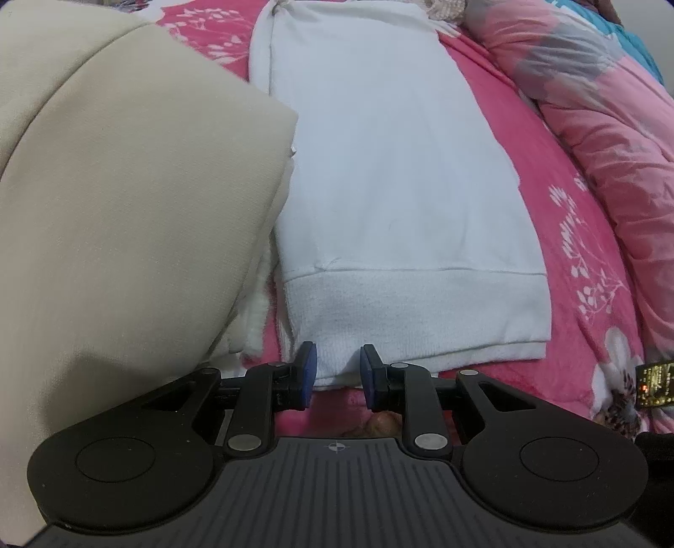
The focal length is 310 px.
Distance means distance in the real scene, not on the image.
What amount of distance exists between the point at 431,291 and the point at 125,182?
0.169 metres

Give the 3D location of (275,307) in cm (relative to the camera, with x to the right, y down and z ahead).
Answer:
(-3.5, 1.6, 17.3)

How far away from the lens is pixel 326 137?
8.50 inches

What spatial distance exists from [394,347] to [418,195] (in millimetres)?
118

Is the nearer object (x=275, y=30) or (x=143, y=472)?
(x=143, y=472)

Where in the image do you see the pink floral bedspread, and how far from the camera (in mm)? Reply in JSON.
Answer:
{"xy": [560, 236], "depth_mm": 304}

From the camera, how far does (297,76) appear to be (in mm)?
235

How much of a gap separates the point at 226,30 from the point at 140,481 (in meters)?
0.392

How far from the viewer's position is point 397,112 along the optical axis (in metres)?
0.260

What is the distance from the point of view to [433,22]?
0.492 metres

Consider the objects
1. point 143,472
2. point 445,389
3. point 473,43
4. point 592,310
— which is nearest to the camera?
point 143,472

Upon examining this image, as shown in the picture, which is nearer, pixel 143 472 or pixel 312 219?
pixel 143 472

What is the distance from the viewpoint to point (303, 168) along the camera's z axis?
0.197 meters

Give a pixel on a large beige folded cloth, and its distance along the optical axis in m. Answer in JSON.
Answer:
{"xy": [127, 211], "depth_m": 0.067}

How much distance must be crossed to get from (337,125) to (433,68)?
0.213 metres

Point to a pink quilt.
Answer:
[611,148]

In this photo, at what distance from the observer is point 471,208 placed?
9.51 inches

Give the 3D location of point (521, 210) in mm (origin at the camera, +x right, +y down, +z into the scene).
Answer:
(178, -66, 270)

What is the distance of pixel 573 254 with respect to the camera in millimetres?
303

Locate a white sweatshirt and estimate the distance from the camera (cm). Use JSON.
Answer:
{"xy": [392, 202], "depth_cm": 21.3}

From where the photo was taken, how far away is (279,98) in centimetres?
21.6
